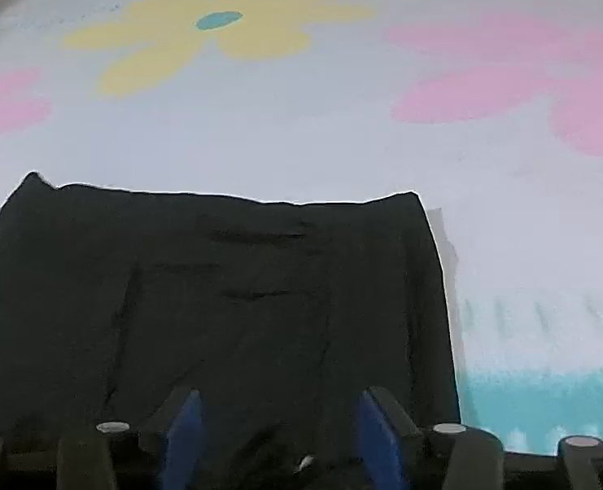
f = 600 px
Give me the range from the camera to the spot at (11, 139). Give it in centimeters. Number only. 51.5
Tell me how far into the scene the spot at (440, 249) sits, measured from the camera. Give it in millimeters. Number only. 352
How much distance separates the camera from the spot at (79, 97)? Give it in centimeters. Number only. 54.9
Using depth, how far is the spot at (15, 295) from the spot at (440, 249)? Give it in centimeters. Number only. 25.3
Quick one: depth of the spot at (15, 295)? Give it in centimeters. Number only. 32.8
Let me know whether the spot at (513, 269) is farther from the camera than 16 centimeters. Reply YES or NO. YES
